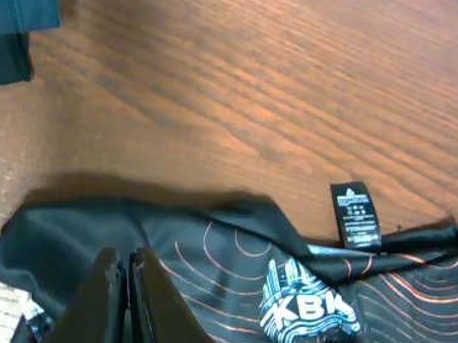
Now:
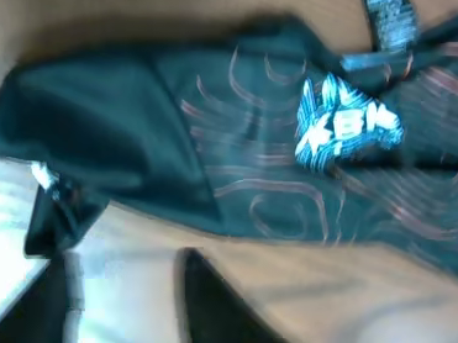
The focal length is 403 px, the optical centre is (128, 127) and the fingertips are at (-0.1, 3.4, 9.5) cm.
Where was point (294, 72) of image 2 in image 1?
[261, 250]
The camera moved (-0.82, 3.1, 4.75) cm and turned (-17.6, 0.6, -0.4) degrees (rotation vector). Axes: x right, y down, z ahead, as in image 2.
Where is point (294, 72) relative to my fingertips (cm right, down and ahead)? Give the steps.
In image 1: (261, 250)
Lens distortion: small
Corrected for the turn = (261, 250) rotated by (17.6, -0.6, 0.4) degrees = (250, 123)
Shift in y = 123 - 72 = 51 px
Pixels from centre = 123 - 127 = -4 px
Depth = (focal length × move down - pixels from centre × move ahead) / shift = (403 × 3.1 - (-4) × 4.75) / 51 = (1249.3 - (-19)) / 51 = 1268.3 / 51 = 24.9 cm
Right of the camera = (x - centre x) × depth / focal length = (294 - 128) × 24.9 / 403 = 10.3 cm
Down from the camera = (y - centre y) × depth / focal length = (72 - 127) × 24.9 / 403 = -3.4 cm
From the fingertips = (right, down, depth) - fingertips = (10.3, -3.4, 24.9) - (-0.1, 3.4, 9.5) = (10.4, -6.8, 15.4) cm
Between the fingers? no
